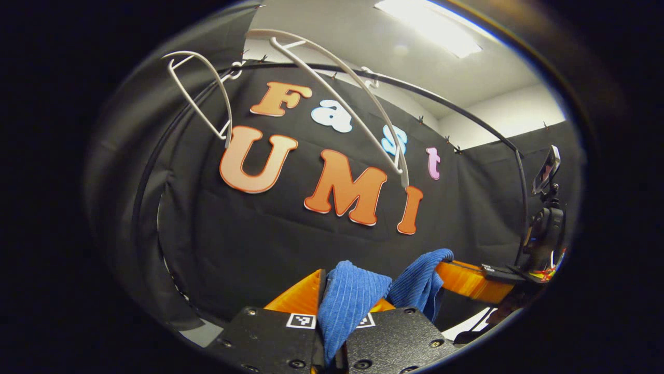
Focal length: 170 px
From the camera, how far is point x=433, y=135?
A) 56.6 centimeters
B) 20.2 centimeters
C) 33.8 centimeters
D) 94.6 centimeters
D
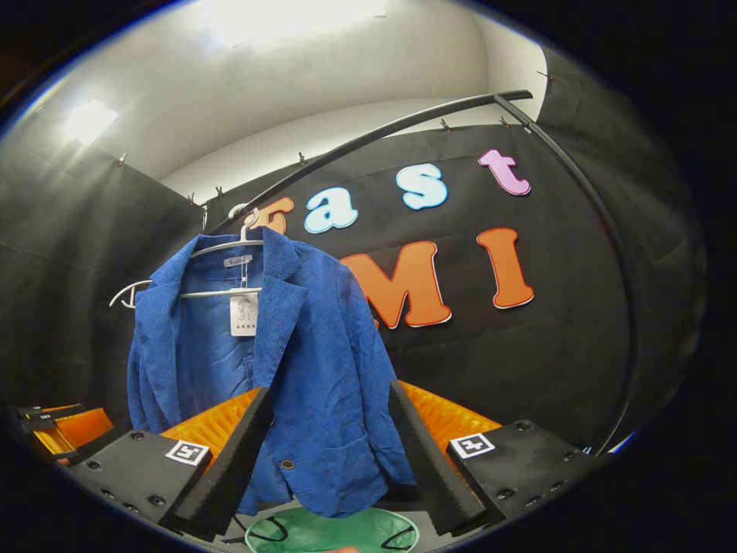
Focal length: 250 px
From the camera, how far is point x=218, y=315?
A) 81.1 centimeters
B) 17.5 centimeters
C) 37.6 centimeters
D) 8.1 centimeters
C
